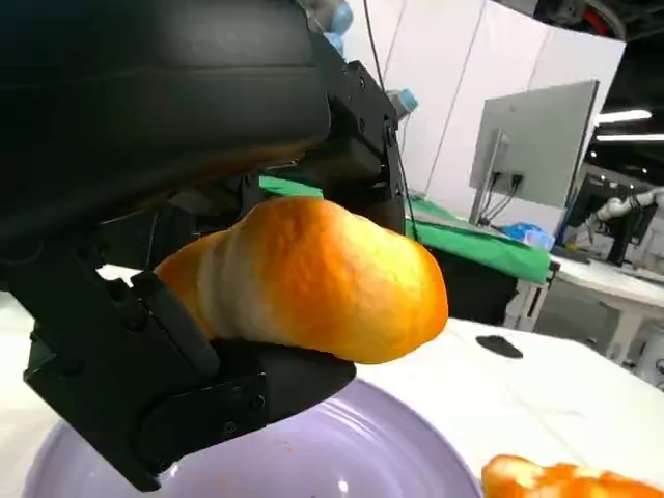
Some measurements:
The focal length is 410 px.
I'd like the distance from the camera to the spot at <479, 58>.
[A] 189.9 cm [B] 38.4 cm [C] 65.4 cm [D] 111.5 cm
[A]
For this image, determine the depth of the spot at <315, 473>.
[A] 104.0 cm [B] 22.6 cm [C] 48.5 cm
[B]
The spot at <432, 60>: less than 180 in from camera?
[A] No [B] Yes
[B]
